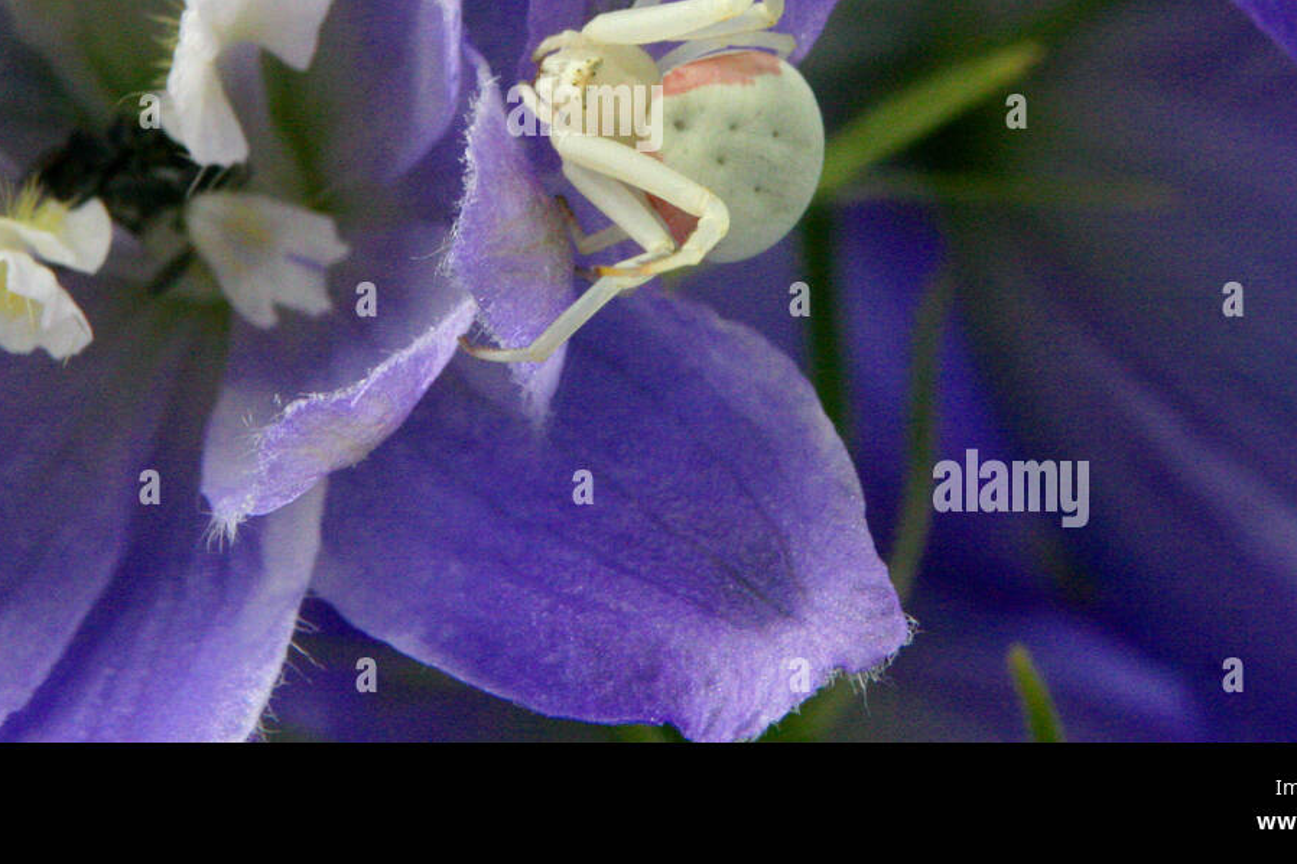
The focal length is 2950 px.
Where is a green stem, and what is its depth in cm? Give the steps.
Pixel: (920, 428)
Endpoints: (901, 597), (942, 266)
Size in pixels = sqrt((942 - 901)^2 + (597 - 266)^2) = 334 px
Physical size ≈ 1.2 cm
Distance from the camera = focal length * physical size / size in pixels = 2950 * 1.2 / 334 = 10.6 cm
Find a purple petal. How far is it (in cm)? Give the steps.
Pixel: (649, 548)
Endpoints: (328, 526), (868, 543)
Size in pixels = sqrt((868 - 328)^2 + (543 - 526)^2) = 540 px
Physical size ≈ 1.7 cm
Distance from the camera = focal length * physical size / size in pixels = 2950 * 1.7 / 540 = 9.3 cm
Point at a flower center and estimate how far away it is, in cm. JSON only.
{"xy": [114, 75], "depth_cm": 10.2}
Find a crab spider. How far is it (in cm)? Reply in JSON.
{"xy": [696, 113], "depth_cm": 9.6}
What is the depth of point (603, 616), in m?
0.089
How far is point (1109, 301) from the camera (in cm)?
12.6
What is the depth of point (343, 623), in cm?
9.4
